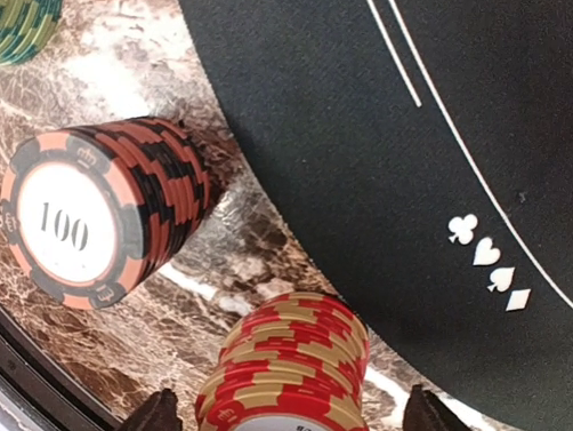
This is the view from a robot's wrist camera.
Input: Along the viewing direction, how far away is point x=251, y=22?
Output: Around 8.9 centimetres
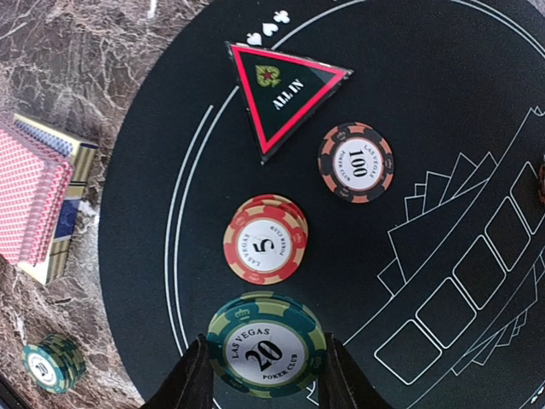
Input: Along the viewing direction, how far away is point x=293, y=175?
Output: Around 15.0 centimetres
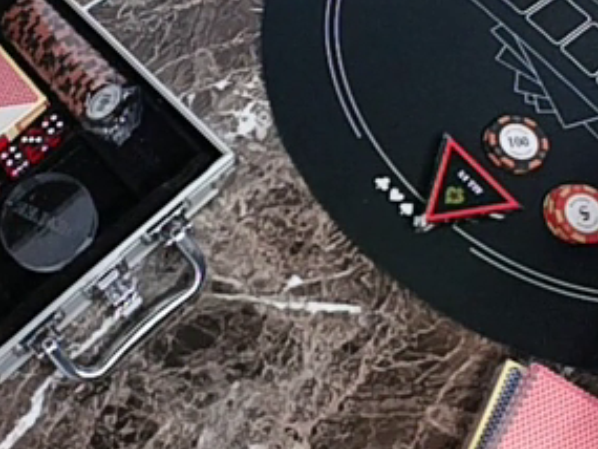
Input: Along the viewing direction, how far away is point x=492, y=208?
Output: Around 42.7 centimetres
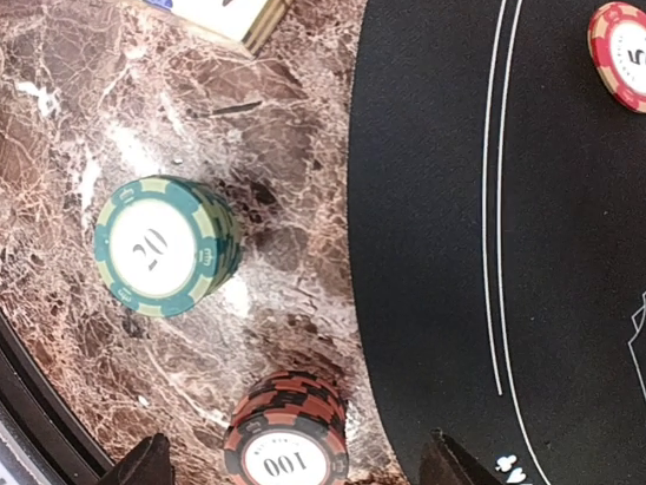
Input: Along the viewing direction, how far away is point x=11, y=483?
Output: Around 16.1 centimetres
